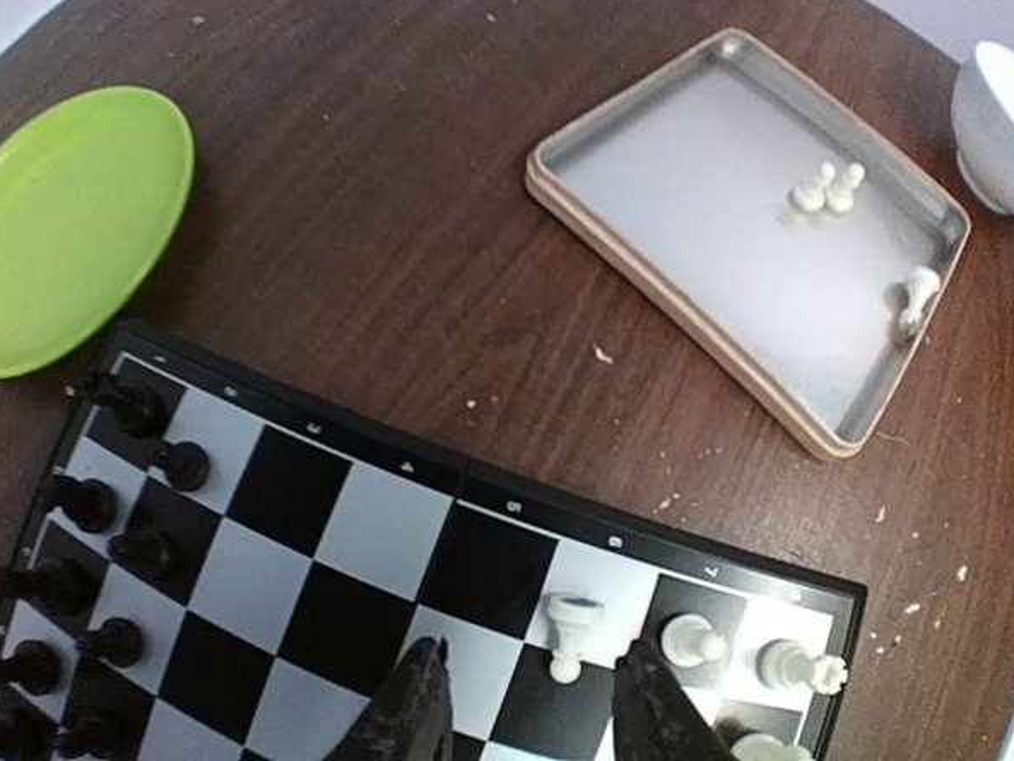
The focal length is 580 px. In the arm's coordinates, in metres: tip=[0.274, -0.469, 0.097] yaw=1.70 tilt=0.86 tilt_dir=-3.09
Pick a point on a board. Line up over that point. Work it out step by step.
Board: pixel (375, 522)
Spot straight below the gripper: (512, 648)
Gap right in the image ≈ -0.040 m
Gap up in the image ≈ 0.034 m
Image right, in the arm's axes = (cos(yaw), sin(yaw)) = (cos(1.70), sin(1.70)) = (-0.129, 0.992)
Image up, in the arm's axes = (-sin(yaw), cos(yaw)) = (-0.992, -0.129)
Move = gap right × image right + gap up × image up = -0.040 × (-0.129, 0.992) + 0.034 × (-0.992, -0.129) = (-0.029, -0.044) m
Goal = tip + move = (0.274, -0.469) + (-0.029, -0.044) = (0.245, -0.513) m
Distance to move = √((-0.029)² + (-0.044)²) = 0.053 m
Lined up to begin with (within 0.02 m)? 0.053 ≥ 0.02, so no
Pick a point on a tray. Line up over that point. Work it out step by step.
Tray: pixel (679, 303)
Spot straight below the gripper: (512, 648)
Gap right in the image ≈ 0.058 m
Gap up in the image ≈ 0.114 m
Image right, in the arm's axes = (cos(yaw), sin(yaw)) = (cos(1.70), sin(1.70)) = (-0.129, 0.992)
Image up, in the arm's axes = (-sin(yaw), cos(yaw)) = (-0.992, -0.129)
Move = gap right × image right + gap up × image up = 0.058 × (-0.129, 0.992) + 0.114 × (-0.992, -0.129) = (-0.121, 0.043) m
Goal = tip + move = (0.274, -0.469) + (-0.121, 0.043) = (0.153, -0.426) m
Distance to move = √((-0.121)² + 0.043²) = 0.128 m
Lined up to begin with (within 0.02 m)? 0.128 ≥ 0.02, so no
